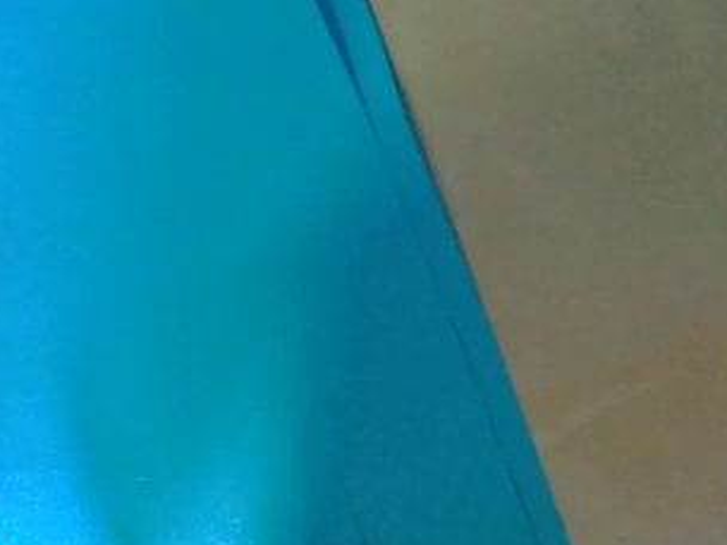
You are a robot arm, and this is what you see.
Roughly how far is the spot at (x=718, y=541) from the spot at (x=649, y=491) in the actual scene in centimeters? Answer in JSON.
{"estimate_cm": 0.5}

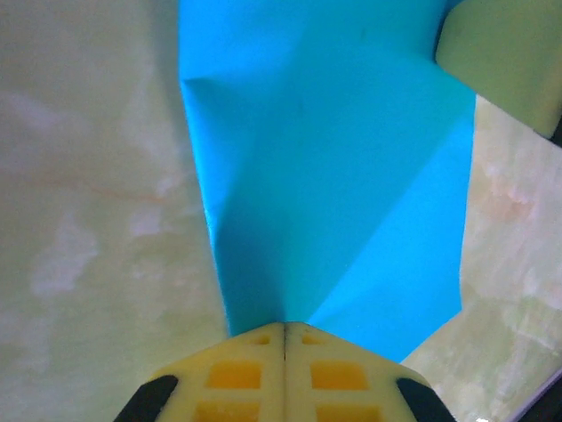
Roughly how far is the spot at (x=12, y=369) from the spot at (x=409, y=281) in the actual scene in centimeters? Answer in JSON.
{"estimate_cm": 11.1}

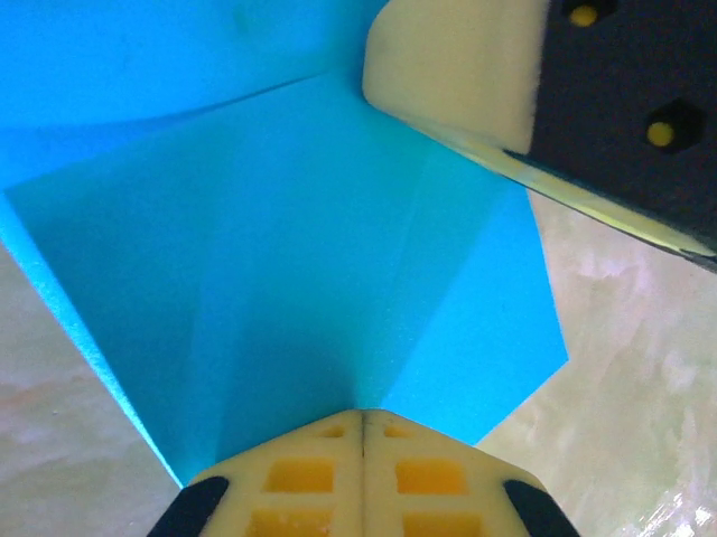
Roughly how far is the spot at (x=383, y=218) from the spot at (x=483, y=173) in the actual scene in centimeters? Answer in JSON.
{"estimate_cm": 3.0}

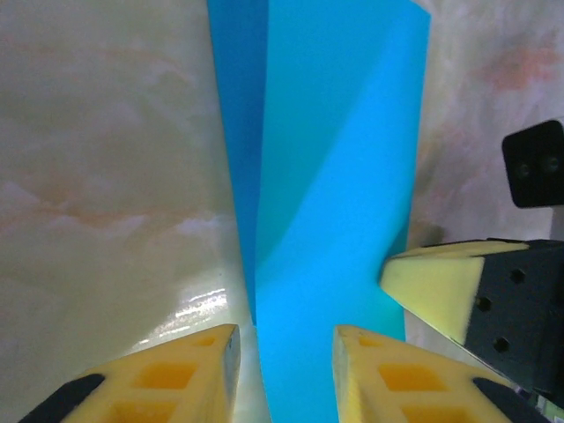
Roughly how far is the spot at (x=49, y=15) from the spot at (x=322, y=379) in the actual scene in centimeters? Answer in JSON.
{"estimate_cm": 15.4}

